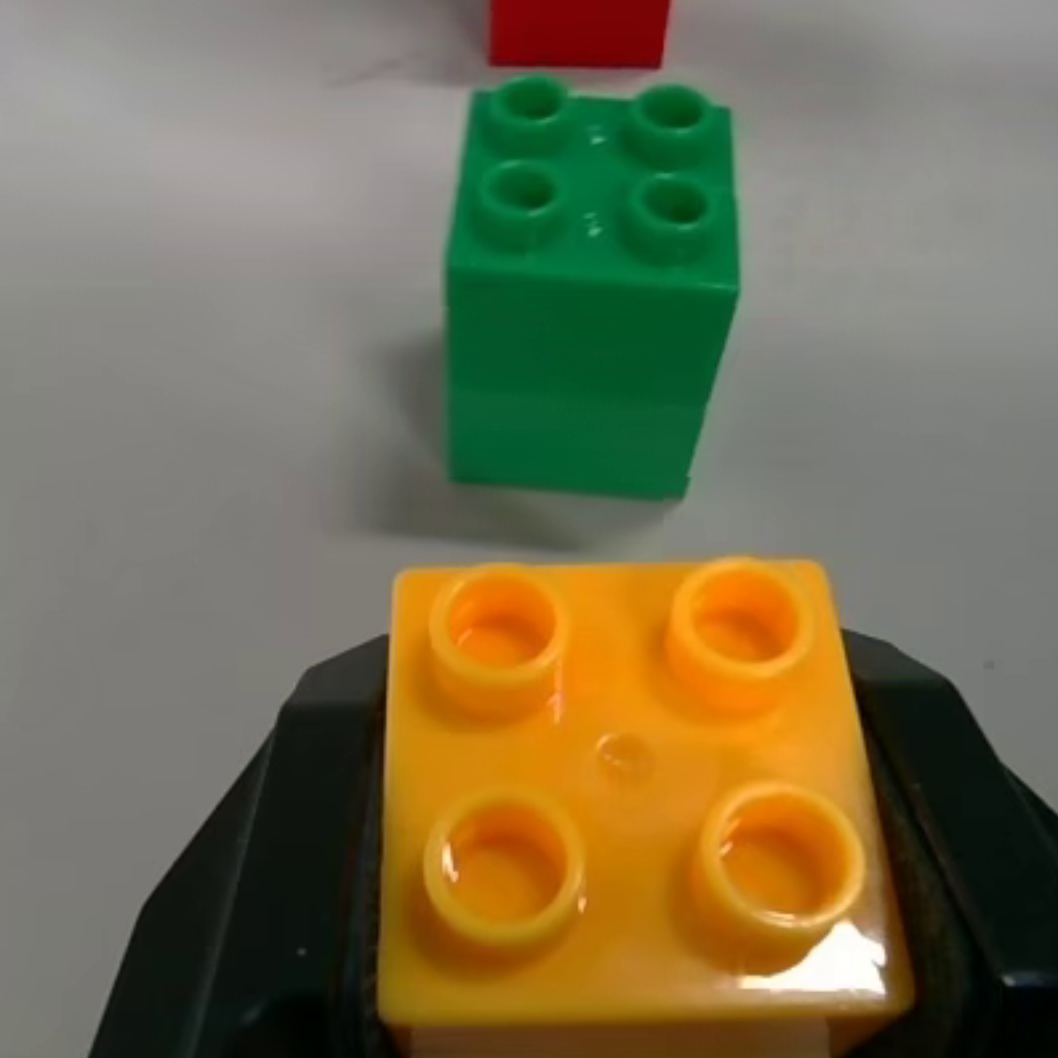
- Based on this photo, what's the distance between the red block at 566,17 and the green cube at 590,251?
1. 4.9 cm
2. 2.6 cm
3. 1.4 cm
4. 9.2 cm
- 4
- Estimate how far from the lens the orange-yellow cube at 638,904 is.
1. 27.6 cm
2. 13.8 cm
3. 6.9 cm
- 3
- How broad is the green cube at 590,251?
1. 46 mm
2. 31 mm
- 2
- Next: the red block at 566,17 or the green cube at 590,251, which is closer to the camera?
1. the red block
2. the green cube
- 2
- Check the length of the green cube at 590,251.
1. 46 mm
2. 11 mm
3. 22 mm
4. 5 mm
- 1
